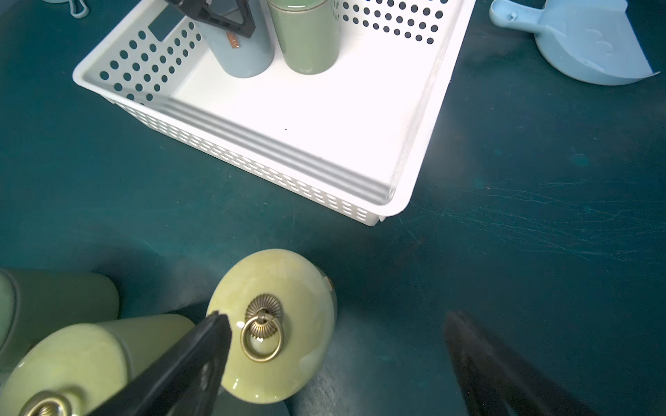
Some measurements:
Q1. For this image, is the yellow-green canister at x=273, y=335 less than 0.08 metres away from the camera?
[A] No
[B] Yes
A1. A

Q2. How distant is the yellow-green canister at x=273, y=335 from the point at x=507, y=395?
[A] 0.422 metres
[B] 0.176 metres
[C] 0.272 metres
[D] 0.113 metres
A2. D

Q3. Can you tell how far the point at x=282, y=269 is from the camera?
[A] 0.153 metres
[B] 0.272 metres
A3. A

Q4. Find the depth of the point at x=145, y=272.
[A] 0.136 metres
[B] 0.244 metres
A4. B

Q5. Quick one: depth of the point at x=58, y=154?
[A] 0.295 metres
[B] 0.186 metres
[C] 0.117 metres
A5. A

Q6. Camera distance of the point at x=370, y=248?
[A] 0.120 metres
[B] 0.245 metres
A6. B

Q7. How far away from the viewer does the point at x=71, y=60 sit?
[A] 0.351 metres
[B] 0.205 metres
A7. A

